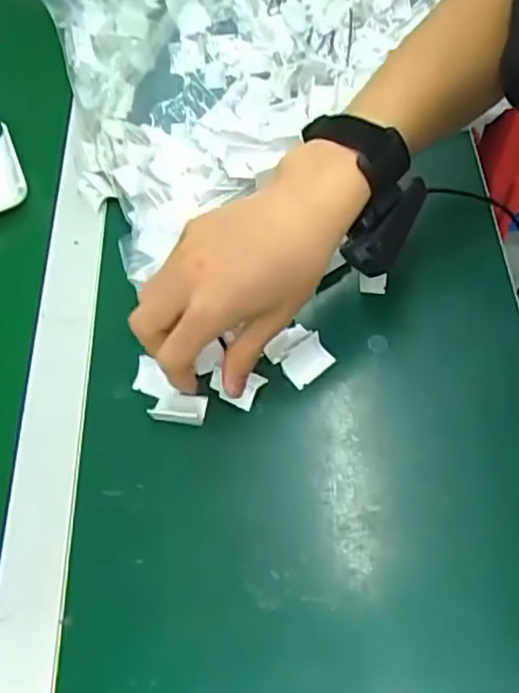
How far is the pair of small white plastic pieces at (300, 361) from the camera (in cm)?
43.9
